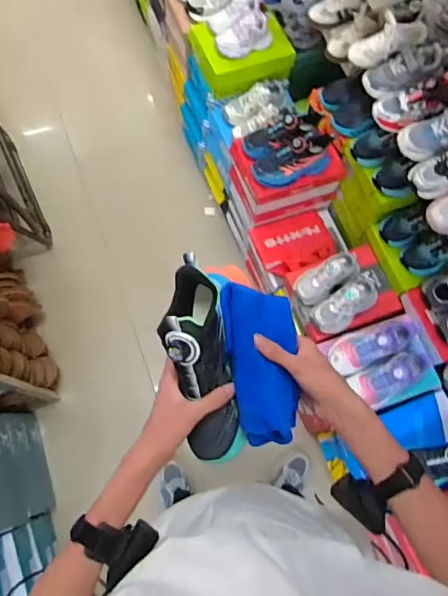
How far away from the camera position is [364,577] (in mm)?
437

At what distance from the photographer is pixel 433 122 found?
1.033m

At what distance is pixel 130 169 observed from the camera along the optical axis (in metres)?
1.936

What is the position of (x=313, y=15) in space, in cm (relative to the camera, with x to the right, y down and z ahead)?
(25.6, -81.4, 130.8)

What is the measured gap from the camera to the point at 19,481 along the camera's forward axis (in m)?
1.345

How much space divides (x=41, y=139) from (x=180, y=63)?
703mm

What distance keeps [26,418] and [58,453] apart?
0.601 ft

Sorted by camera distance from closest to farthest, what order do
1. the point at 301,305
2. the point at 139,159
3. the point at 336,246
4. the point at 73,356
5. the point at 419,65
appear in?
the point at 419,65
the point at 301,305
the point at 336,246
the point at 73,356
the point at 139,159

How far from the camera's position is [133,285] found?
1.842 metres

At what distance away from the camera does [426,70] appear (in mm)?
1093

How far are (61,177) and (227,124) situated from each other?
0.816m

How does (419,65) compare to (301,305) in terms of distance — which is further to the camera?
(301,305)

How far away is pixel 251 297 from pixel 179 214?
1419mm

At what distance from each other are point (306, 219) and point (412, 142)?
1.577 ft

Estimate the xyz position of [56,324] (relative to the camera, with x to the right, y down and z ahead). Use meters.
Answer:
(-0.652, 0.101, 1.771)

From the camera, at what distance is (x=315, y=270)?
126.2 centimetres

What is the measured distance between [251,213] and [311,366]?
943 millimetres

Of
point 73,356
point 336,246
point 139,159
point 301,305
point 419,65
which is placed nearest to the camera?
point 419,65

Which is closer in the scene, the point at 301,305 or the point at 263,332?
the point at 263,332

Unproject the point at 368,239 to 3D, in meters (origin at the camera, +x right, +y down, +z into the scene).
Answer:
(0.430, -0.174, 1.358)

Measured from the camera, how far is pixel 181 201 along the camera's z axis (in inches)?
75.53

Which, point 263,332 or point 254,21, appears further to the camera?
point 254,21

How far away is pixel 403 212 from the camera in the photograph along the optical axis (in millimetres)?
1260
